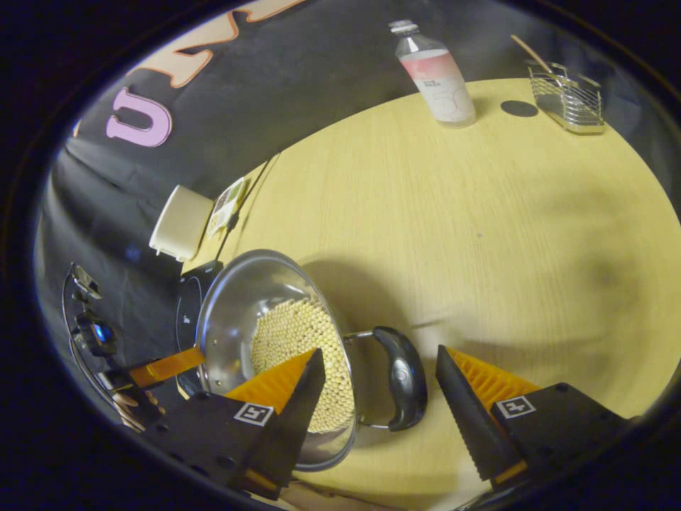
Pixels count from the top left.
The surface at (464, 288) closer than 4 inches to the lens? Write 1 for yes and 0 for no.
0
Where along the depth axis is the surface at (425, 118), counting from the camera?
10.4 inches
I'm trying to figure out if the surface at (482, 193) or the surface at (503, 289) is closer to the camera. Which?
the surface at (503, 289)
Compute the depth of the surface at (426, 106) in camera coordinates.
10.8 inches
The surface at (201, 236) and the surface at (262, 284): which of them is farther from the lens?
the surface at (201, 236)
